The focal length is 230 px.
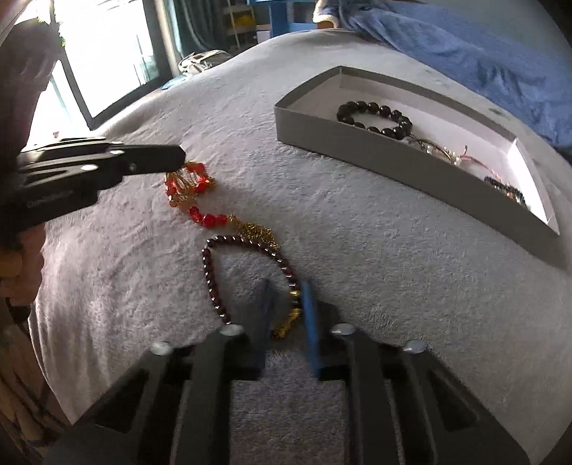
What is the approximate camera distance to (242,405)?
0.278ft

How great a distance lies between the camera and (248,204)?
0.157 metres

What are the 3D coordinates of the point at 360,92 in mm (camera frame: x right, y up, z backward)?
(106, 200, -270)

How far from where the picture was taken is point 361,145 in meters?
0.157

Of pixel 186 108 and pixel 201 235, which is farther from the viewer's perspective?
pixel 186 108

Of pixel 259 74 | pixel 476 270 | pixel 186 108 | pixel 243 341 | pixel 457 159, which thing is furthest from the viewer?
pixel 259 74

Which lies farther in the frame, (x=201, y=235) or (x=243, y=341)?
(x=201, y=235)

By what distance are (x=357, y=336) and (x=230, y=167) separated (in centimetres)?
16.0

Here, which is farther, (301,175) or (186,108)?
(186,108)

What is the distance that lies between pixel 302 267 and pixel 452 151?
0.217 m

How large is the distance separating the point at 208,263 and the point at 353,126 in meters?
0.136

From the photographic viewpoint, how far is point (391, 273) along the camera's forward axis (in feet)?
0.402

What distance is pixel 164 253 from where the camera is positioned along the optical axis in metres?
0.135

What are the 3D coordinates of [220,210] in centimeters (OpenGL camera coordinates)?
(-4.7, 1.6, -15.6)

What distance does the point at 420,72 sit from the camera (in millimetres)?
398

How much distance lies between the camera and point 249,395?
88 millimetres

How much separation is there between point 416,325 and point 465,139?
0.843 feet

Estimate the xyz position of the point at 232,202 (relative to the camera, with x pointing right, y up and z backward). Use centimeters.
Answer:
(-3.8, 2.2, -16.0)

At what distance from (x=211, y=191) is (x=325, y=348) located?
0.139 meters

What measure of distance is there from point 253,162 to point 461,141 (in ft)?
0.832

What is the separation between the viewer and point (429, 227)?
139 mm

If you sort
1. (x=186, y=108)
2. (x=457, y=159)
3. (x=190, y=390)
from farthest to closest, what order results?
(x=186, y=108)
(x=457, y=159)
(x=190, y=390)

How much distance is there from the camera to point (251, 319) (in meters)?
0.085
